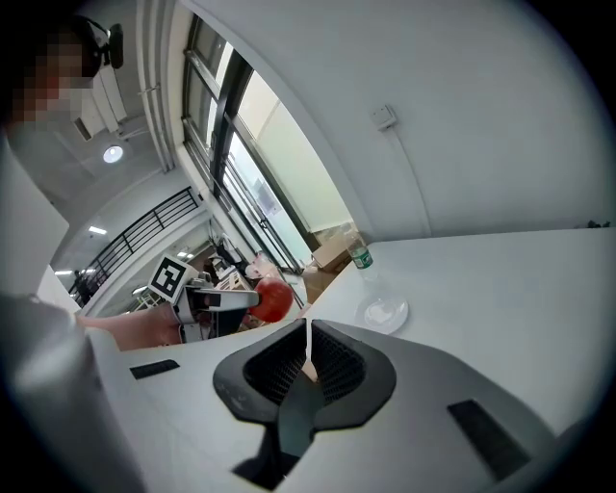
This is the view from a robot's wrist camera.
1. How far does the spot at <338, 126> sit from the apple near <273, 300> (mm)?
705 mm
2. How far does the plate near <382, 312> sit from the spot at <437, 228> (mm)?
448 mm
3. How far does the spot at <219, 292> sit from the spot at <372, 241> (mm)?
762 mm
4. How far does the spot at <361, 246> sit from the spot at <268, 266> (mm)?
2602 mm
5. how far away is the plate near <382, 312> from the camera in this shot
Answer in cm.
35.0 cm
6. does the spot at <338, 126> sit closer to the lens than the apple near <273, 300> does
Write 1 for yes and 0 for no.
0
